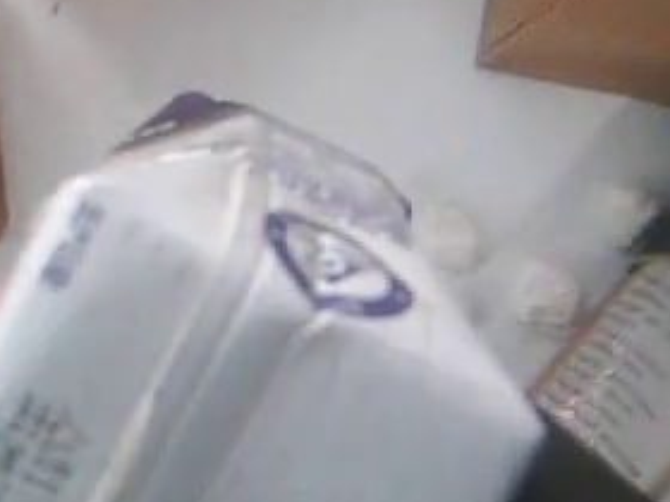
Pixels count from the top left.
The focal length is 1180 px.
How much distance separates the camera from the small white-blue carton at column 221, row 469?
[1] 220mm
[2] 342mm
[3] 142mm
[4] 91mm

[4]

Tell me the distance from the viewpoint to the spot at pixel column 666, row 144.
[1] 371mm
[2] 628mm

[1]

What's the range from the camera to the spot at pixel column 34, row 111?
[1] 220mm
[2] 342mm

[2]

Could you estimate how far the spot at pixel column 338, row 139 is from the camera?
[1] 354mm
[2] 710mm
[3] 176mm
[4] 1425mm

[1]

